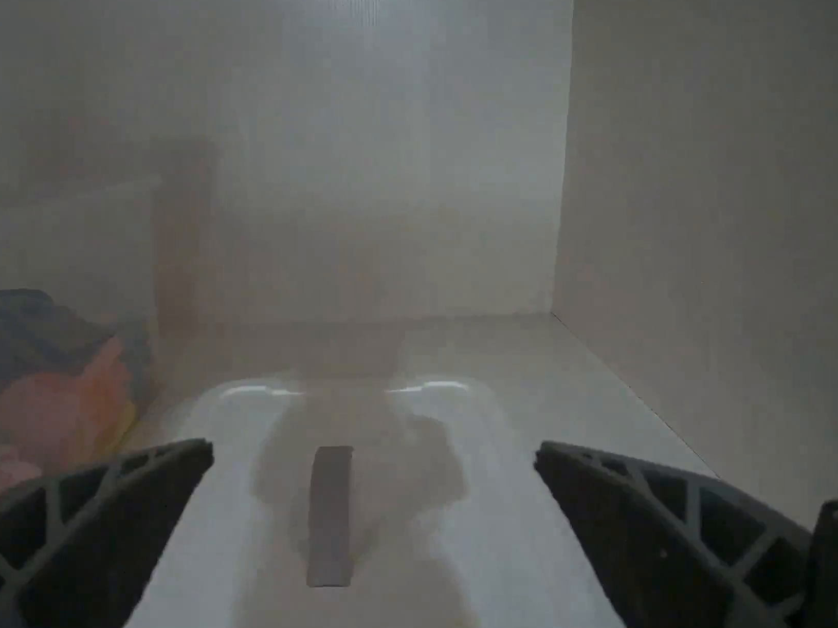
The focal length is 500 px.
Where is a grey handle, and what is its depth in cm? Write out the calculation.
Pixel: (327, 515)
Opposite edges: (328, 587), (329, 445)
Size in pixels = √((329 − 328)² + (587 − 445)²) = 142 px
Physical size ≈ 9.3 cm
Depth = focal length × physical size ÷ size in pixels = 500 × 9.3 ÷ 142 = 32.7 cm
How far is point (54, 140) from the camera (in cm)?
63.0
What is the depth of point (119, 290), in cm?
42.5
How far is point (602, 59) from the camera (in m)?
0.547
